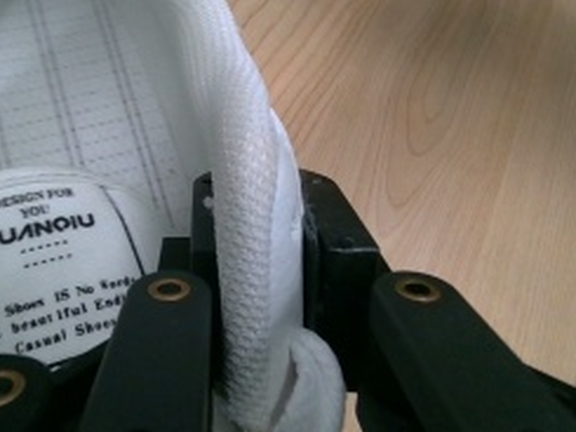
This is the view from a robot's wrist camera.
- between pixel (146,294) and pixel (349,3) which is further from camera
[A] pixel (146,294)
[B] pixel (349,3)
- B
- Find which of pixel (419,135) and pixel (537,109) lies farther from the camera.
[A] pixel (419,135)
[B] pixel (537,109)
- B
- Pixel (292,111) closer than pixel (92,278)?
[A] No
[B] Yes
- A
- Straight-line distance, pixel (146,294) to pixel (537,109)?
[A] 14 cm
[B] 27 cm
- B
- camera to pixel (506,111) distance pls
[A] 27 cm
[B] 15 cm
- A
